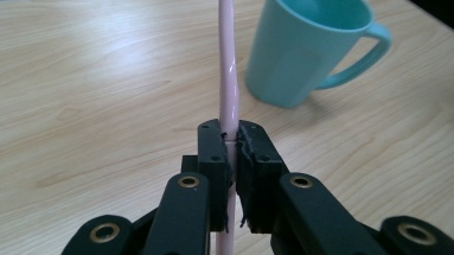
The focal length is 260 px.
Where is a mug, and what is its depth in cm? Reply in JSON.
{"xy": [307, 50], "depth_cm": 20.8}
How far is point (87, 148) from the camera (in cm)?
21.3
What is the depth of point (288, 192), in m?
0.07
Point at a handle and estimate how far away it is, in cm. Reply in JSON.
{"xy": [227, 85], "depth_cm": 10.1}
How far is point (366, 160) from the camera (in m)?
0.26
